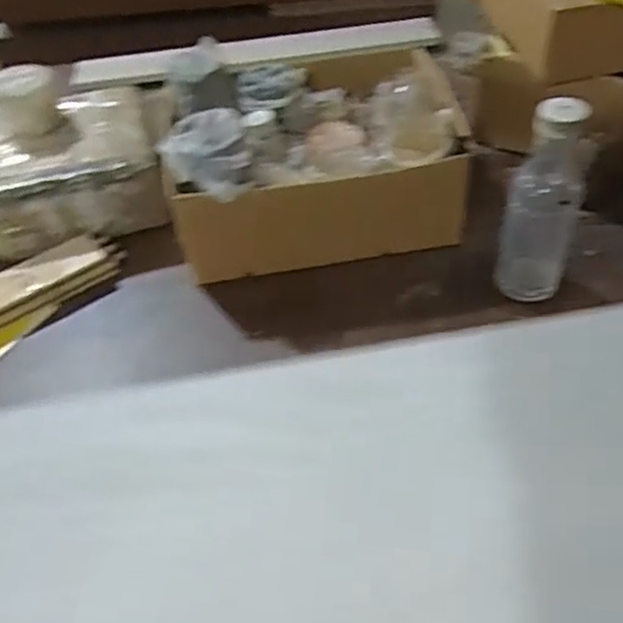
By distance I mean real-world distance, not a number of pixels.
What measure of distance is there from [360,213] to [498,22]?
327mm

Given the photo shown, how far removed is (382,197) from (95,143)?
1.098ft

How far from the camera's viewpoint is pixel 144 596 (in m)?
0.323

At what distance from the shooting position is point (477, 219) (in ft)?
2.447

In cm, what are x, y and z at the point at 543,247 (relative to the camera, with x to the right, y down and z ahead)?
(22.7, -6.2, 64.7)

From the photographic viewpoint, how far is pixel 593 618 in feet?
0.978

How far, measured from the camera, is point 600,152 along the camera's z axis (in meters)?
0.745

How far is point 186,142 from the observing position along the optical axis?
64.5cm

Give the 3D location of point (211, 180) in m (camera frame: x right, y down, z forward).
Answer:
(-0.098, -0.128, 0.650)

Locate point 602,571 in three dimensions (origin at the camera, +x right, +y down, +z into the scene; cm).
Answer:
(13.3, 11.9, 30.3)

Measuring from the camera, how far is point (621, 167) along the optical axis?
0.748m

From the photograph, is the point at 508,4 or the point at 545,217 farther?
the point at 508,4

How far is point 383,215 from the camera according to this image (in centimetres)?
71.3

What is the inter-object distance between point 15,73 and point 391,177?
1.467 ft

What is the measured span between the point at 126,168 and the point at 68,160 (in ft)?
0.239

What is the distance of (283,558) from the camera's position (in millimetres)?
316

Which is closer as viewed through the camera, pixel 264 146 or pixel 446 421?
pixel 446 421

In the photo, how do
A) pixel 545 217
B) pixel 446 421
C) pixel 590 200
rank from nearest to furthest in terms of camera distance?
pixel 446 421 < pixel 545 217 < pixel 590 200

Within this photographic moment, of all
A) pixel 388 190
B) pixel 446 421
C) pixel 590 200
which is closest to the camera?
pixel 446 421

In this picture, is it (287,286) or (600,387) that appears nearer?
(600,387)

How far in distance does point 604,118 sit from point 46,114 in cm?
62.9

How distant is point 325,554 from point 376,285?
1.390 ft

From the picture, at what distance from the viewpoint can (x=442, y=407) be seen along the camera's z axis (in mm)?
308
